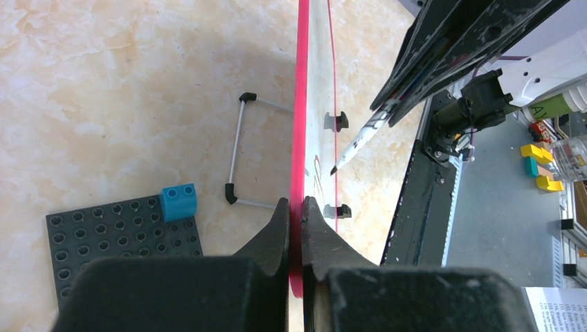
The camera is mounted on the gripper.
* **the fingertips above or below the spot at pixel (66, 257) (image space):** Above
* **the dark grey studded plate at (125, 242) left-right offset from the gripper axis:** Left 17.0 cm
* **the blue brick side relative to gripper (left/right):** Left
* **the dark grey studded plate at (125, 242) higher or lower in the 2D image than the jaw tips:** Lower
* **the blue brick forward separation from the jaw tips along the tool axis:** 8.4 cm
